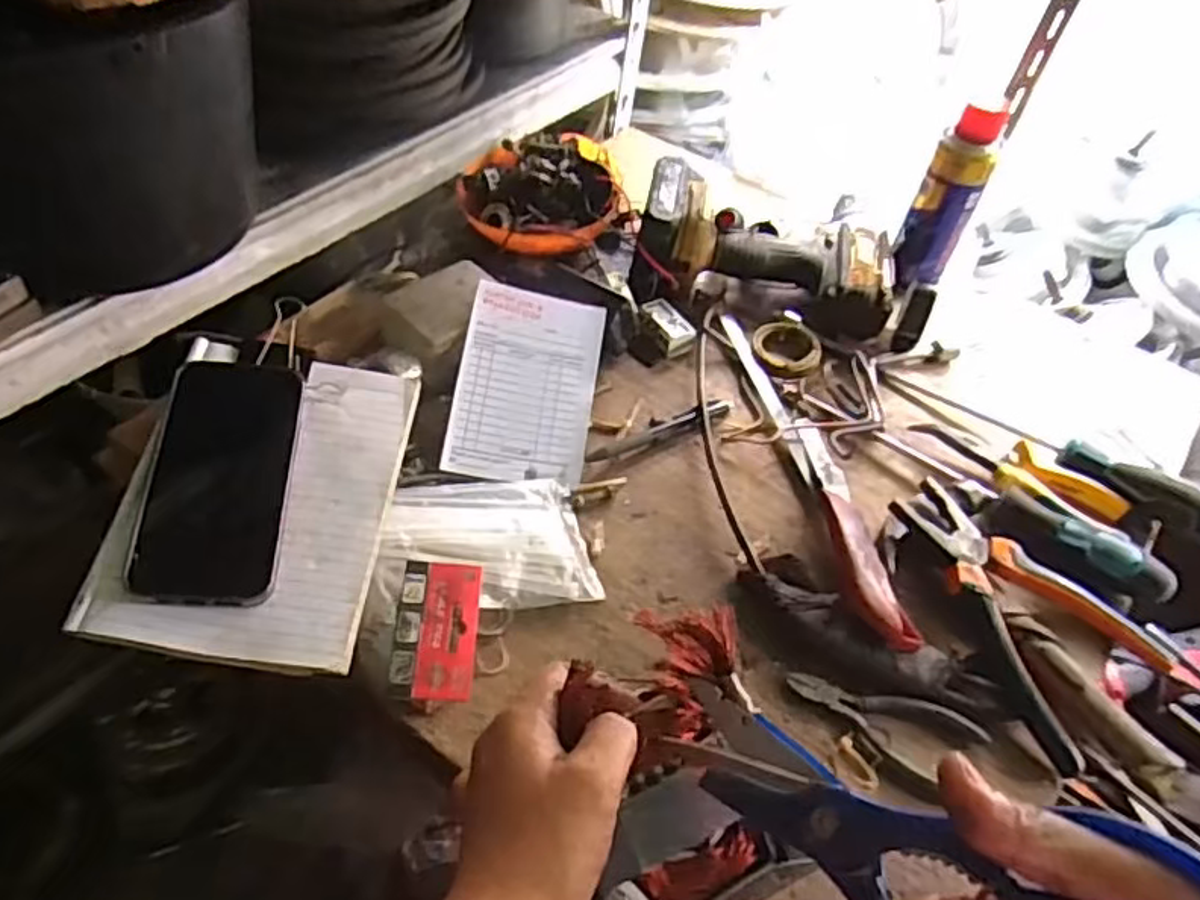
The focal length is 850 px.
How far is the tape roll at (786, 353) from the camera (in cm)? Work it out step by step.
Endpoints: (752, 349), (822, 349)
Actual size ≈ 5.8 cm
Apparent size = 822 - 752 = 70 px
Depth = focal length * actual size / apparent size = 850 * 5.8 / 70 = 70.4 cm
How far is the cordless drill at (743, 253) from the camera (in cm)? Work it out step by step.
Endpoints: (641, 221), (892, 278)
Actual size ≈ 22.5 cm
Apparent size = sqrt((892 - 641)^2 + (278 - 221)^2) = 257 px
Depth = focal length * actual size / apparent size = 850 * 22.5 / 257 = 74.4 cm
